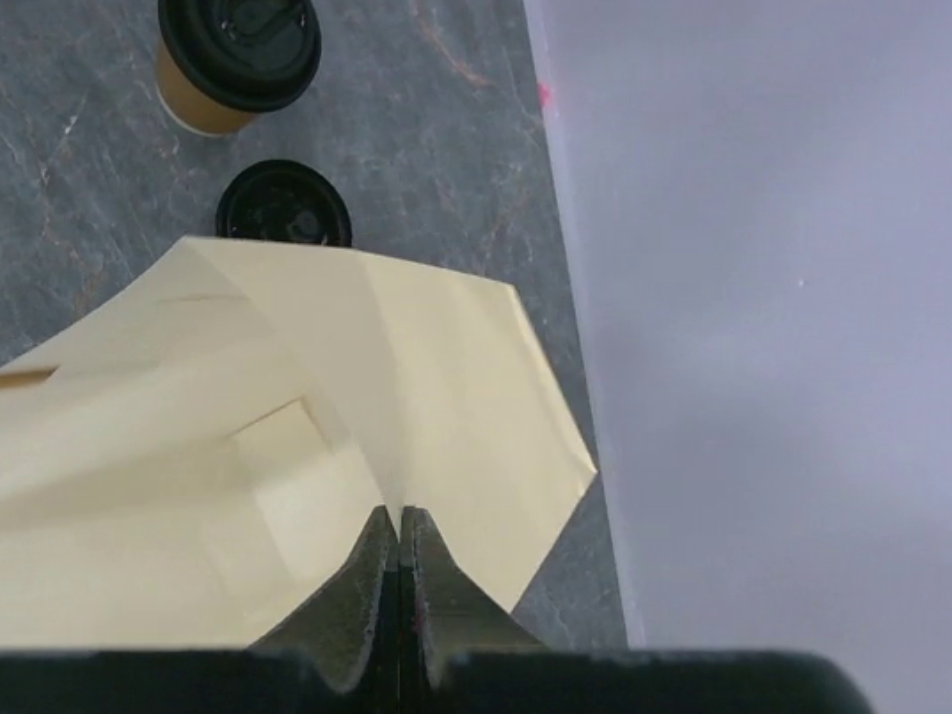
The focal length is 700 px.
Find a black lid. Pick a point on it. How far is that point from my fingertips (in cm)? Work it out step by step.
Where the fingertips would meet: pixel (401, 523), depth: about 14.9 cm
Black lid: pixel (245, 50), depth: about 36.6 cm
Forward = object depth - fingertip depth = 36.6 - 14.9 = 21.7 cm
Right of the fingertips: about -8.6 cm
Down from the fingertips: about -22.0 cm
Straight-line distance = sqrt(forward^2 + right^2 + down^2) = sqrt(21.7^2 + (-8.6)^2 + (-22.0)^2) = 32.1 cm
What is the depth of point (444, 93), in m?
0.553
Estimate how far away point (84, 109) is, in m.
0.420
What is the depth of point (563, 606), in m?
0.631
